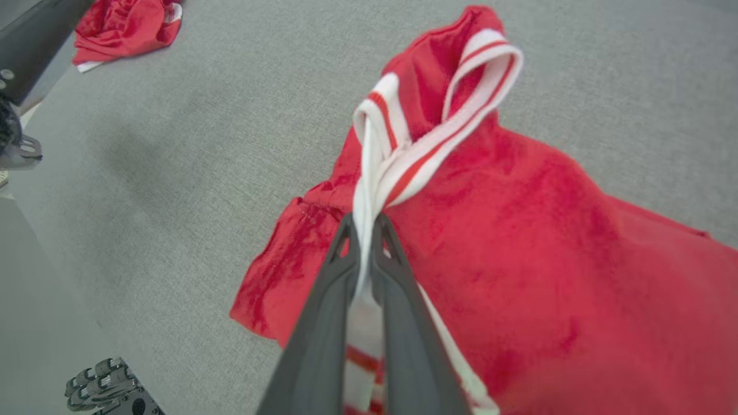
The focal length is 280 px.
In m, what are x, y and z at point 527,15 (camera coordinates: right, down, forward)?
(0.128, -0.151, 0.220)

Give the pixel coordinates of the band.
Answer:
(429, 143)

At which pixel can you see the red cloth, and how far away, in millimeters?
(548, 271), 141 millimeters

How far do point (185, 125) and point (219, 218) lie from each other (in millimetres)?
103

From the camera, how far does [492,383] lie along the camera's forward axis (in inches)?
5.22

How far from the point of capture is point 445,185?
161mm

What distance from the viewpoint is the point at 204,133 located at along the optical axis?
9.38 inches

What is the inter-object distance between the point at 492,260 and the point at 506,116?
3.96 inches

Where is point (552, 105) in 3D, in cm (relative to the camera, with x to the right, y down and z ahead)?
(12.3, -6.6, 18.5)

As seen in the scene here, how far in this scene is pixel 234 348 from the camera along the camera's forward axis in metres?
0.181

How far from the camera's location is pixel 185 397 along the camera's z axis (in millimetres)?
181

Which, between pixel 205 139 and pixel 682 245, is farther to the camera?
pixel 205 139

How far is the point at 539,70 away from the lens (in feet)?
0.647

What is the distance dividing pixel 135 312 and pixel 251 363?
0.110m

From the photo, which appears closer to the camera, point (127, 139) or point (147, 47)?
point (127, 139)

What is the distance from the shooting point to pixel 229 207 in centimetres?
21.0

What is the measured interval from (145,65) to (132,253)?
21.0cm

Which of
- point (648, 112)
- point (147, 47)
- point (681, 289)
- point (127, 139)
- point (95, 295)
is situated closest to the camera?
point (681, 289)

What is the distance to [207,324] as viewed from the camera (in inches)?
7.49
